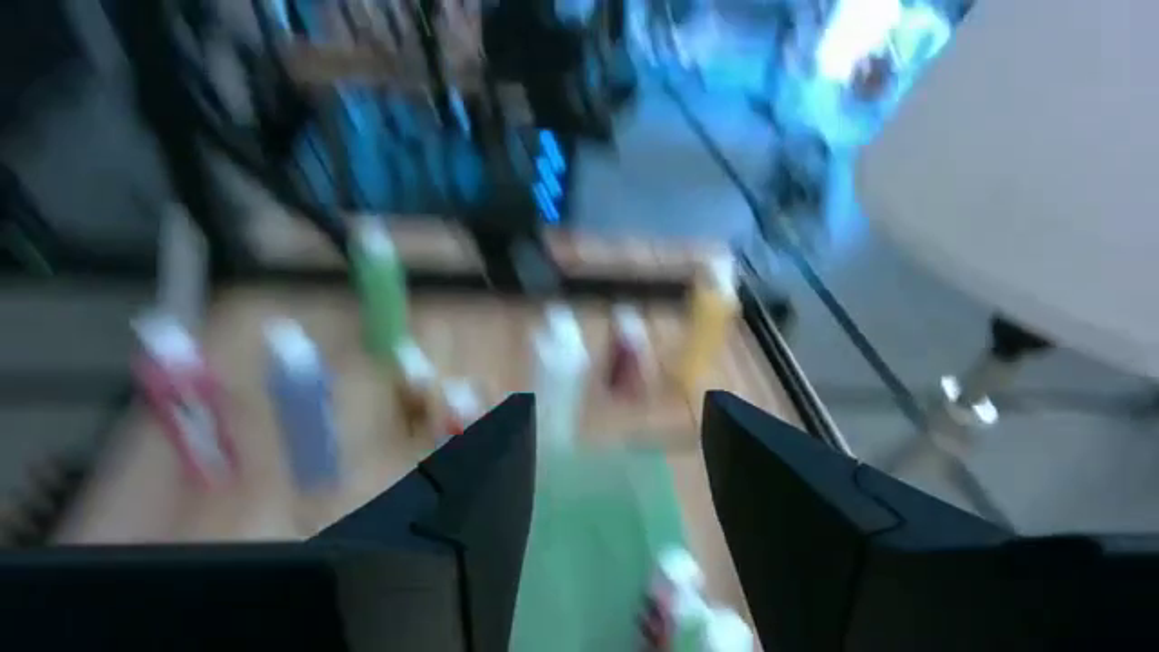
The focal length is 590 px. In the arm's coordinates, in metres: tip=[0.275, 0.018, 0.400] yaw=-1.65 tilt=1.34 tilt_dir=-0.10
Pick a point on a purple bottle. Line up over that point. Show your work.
Purple bottle: at (299, 377)
Going straight down, the gripper lands: below the picture
Offset right in the picture ≈ -0.218 m
Offset up in the picture ≈ 0.283 m
Picture right, in the arm's axes = (cos(yaw), sin(yaw)) = (cos(-1.65), sin(-1.65)) = (-0.079, -0.997)
Picture up, in the arm's axes = (-sin(yaw), cos(yaw)) = (0.997, -0.079)
Move = offset right · picture right + offset up · picture up = -0.218 · (-0.079, -0.997) + 0.283 · (0.997, -0.079) = (0.299, 0.195) m
Goal = tip + move = (0.275, 0.018) + (0.299, 0.195) = (0.574, 0.213) m
Distance to move = √(0.299² + 0.195²) = 0.357 m
Lined up to begin with (within 0.02 m)? 0.357 ≥ 0.02, so no
